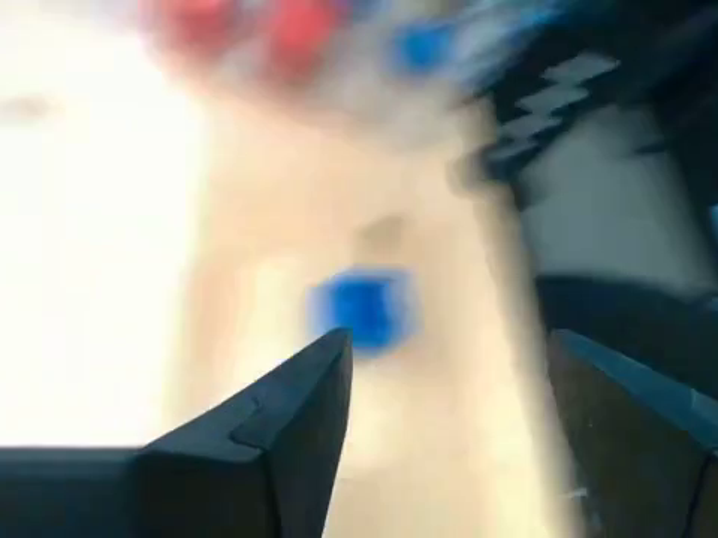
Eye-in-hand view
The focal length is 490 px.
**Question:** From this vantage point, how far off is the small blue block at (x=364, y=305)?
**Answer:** approximately 22.5 centimeters

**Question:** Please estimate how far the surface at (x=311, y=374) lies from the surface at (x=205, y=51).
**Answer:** approximately 26.0 centimeters

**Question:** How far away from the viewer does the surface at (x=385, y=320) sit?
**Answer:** approximately 22.5 centimeters

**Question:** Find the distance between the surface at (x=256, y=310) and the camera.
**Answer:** approximately 22.9 centimeters

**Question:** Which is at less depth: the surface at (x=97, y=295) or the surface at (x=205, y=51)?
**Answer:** the surface at (x=97, y=295)

